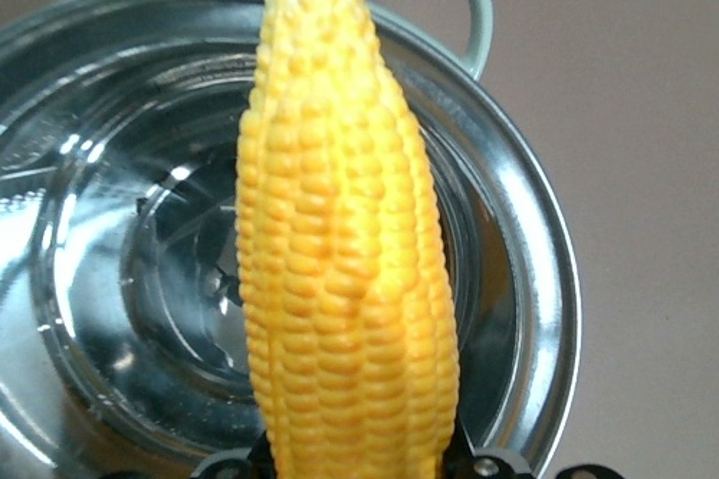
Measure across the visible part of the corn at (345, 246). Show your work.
True span ~ 4.3 cm
Edge pixels: (238, 258), (441, 236)
Span in the image = sqrt((441 - 238)**2 + (258 - 236)**2) = 204 px
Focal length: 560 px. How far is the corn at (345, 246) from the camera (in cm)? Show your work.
Depth = focal length * true span / span in the image = 560 * 4.3 / 204 = 11.8 cm
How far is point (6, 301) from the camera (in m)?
0.182
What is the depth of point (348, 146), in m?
0.107
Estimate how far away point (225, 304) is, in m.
0.238
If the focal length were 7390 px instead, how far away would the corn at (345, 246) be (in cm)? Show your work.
Depth = focal length * true span / span in the image = 7390 * 4.3 / 204 = 155.8 cm
